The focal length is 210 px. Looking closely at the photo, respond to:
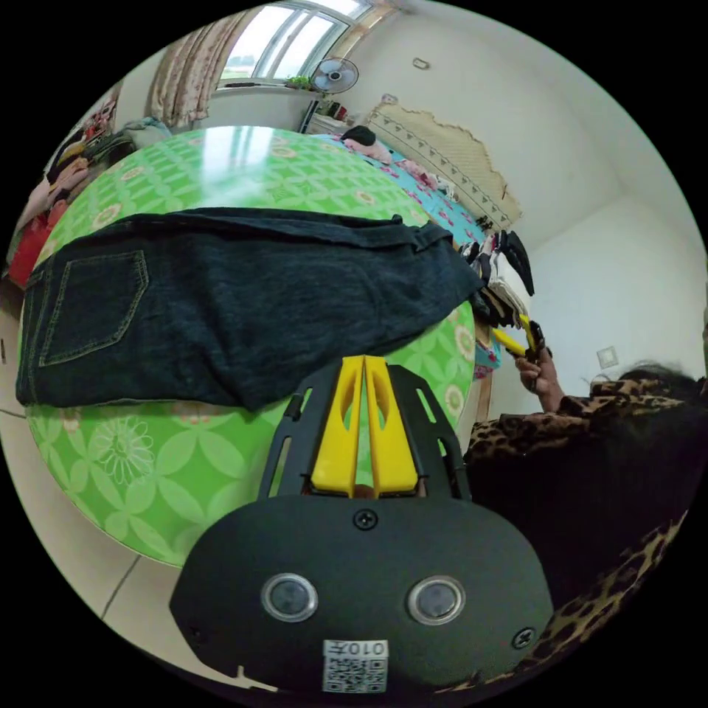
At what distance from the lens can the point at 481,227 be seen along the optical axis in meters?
2.04

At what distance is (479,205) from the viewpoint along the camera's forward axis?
6.219 ft

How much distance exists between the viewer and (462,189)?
1.84 metres

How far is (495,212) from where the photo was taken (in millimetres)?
1869

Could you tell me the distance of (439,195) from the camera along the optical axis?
175.5 cm
